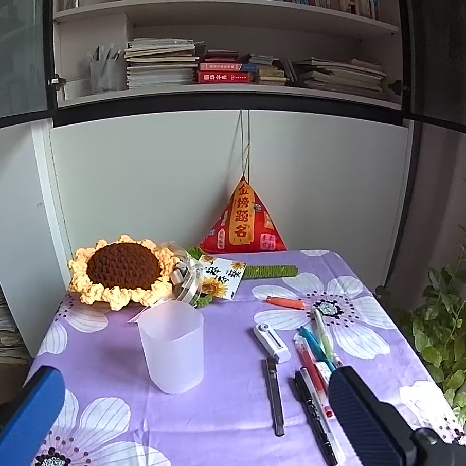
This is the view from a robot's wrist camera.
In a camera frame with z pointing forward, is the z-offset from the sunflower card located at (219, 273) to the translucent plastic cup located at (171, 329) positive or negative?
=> Negative.
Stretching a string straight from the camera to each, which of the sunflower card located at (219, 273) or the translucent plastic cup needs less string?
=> The translucent plastic cup.
